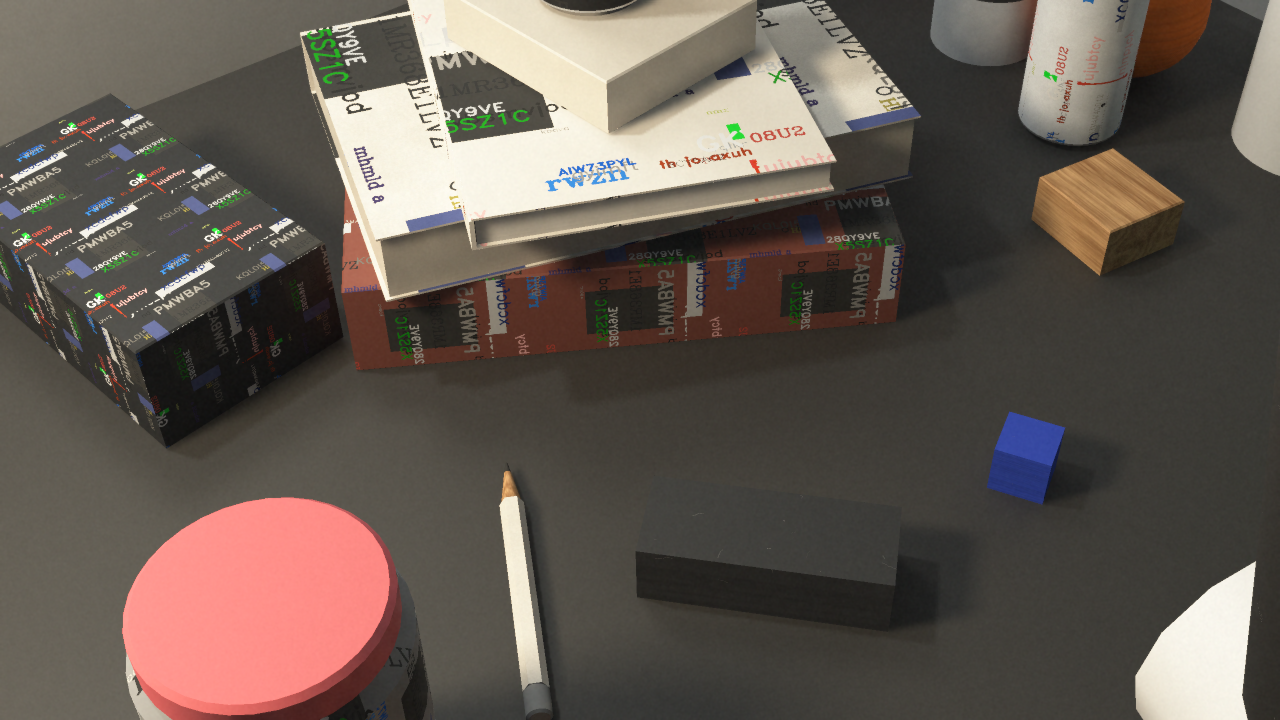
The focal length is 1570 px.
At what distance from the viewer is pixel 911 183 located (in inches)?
31.42

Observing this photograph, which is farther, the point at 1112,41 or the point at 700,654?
the point at 1112,41

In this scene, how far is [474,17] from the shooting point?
697 millimetres

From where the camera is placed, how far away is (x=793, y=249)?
687mm

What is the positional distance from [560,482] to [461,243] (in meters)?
0.11

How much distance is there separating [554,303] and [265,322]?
0.12 m

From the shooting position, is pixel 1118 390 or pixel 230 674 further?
pixel 1118 390

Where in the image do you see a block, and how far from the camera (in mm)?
[1025,457], 629 mm

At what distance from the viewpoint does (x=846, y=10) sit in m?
0.92

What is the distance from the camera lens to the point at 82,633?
603 mm

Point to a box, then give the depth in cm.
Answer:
(156, 269), 67.0 cm

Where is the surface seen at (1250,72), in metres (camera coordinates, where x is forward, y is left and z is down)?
(0.796, -0.309, -0.146)

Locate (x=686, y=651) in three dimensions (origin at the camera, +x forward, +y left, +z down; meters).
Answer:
(0.592, -0.018, 0.110)

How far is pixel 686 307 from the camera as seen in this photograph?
0.70 meters

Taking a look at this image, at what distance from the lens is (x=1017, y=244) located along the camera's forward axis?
762mm

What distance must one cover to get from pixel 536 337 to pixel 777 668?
197mm

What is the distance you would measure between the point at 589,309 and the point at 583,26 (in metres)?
0.12

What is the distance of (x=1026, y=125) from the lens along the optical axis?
2.700 ft

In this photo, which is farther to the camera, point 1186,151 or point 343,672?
point 1186,151
